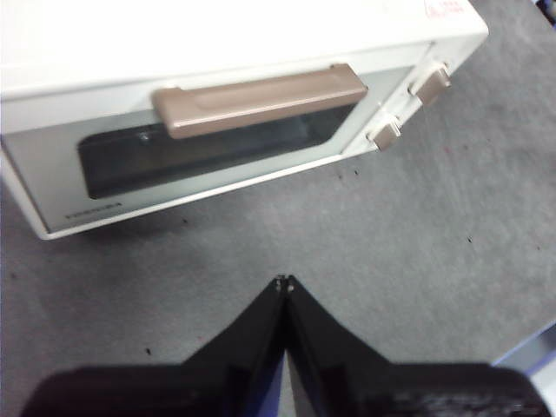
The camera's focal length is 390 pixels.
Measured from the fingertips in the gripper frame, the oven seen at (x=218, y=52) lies 3.7 cm left, 7.5 cm up and 13.0 cm forward.
